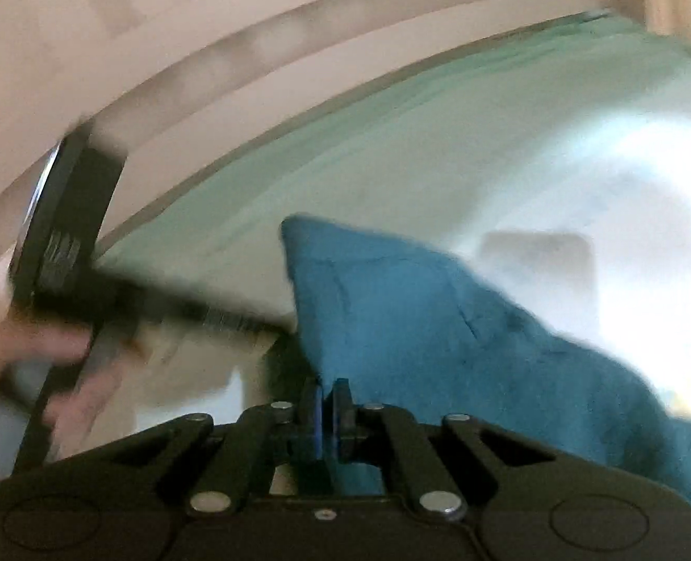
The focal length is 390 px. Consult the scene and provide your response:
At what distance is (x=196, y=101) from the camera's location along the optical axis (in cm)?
42.1

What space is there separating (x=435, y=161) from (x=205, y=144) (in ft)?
0.962

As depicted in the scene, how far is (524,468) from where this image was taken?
0.062 meters

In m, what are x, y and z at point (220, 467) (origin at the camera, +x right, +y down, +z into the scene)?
(-0.023, 0.035, 0.065)

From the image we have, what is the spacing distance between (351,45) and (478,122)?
7.97 inches

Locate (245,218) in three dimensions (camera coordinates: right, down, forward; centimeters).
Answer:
(-12.9, -8.1, 49.1)

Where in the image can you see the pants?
(428,332)

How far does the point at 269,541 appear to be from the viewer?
1.83 inches

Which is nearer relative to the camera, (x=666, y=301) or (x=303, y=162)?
(x=666, y=301)

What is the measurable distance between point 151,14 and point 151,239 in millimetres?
295

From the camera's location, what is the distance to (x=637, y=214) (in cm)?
30.0

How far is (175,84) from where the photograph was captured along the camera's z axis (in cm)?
38.9

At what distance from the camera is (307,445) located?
94mm

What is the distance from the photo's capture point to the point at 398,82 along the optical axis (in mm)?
525

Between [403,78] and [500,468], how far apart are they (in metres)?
0.572

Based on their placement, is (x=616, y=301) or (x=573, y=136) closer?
(x=616, y=301)

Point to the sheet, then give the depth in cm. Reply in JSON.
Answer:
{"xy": [637, 191], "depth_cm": 31.8}

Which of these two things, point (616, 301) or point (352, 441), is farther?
point (616, 301)

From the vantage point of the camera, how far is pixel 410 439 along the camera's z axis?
3.14 inches
